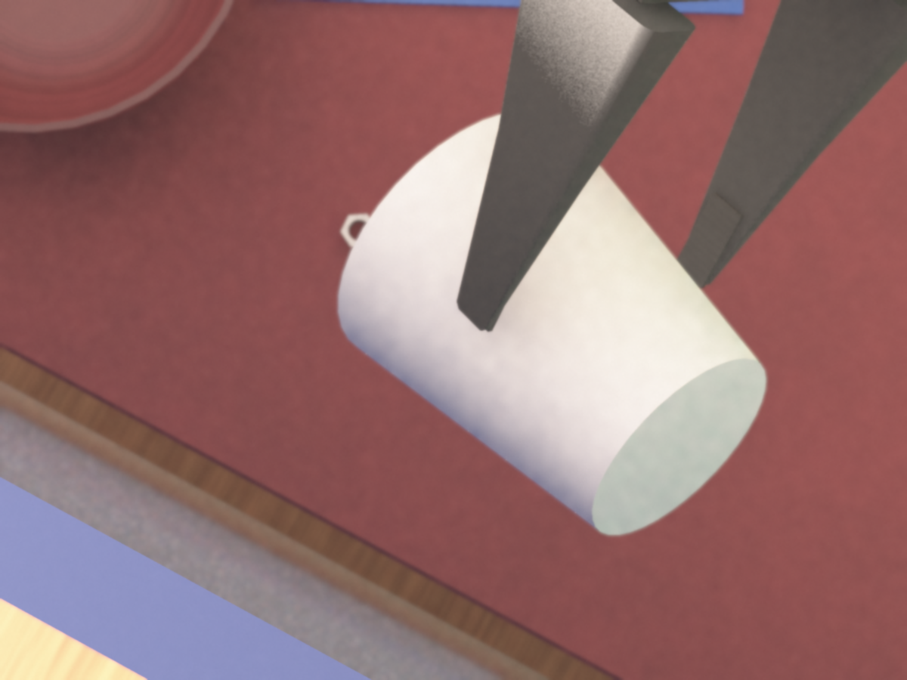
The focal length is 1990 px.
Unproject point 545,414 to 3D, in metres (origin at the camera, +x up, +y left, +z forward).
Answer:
(-0.020, -0.024, 0.531)

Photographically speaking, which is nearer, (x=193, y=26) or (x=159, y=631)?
(x=159, y=631)

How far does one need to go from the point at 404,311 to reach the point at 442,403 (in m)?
0.03

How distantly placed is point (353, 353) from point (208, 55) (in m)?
0.14

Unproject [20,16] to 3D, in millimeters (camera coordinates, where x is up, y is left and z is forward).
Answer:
(134, 180, 828)

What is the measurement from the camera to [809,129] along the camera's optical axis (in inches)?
21.92

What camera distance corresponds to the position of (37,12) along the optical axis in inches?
32.61

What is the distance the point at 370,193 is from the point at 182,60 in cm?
10.1

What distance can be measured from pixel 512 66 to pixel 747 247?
1.147 feet

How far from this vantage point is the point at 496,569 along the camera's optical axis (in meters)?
0.80

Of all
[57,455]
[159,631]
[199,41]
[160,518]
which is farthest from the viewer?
[199,41]

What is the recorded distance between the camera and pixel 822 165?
0.82 m

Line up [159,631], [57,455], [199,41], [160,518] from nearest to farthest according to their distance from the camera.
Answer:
[159,631] < [160,518] < [57,455] < [199,41]

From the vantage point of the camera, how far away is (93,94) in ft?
2.65

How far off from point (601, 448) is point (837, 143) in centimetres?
34.4

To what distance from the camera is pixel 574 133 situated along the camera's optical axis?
47.8 cm

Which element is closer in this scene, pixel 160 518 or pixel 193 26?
pixel 160 518

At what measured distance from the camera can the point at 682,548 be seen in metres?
0.80

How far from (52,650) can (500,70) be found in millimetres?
738

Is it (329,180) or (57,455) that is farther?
(329,180)

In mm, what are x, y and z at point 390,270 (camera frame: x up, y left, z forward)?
(19, 17, 552)

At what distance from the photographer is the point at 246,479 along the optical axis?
809mm

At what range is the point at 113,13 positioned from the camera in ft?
2.72
